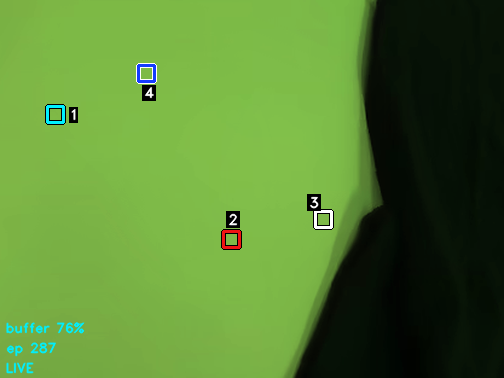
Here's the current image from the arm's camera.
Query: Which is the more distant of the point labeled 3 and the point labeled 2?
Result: point labeled 3
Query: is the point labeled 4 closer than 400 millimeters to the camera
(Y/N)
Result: Y
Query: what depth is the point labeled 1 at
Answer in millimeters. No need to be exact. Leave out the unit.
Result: 182
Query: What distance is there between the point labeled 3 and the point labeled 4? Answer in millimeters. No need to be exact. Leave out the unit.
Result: 89
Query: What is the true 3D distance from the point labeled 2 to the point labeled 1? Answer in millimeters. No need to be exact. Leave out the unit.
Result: 66
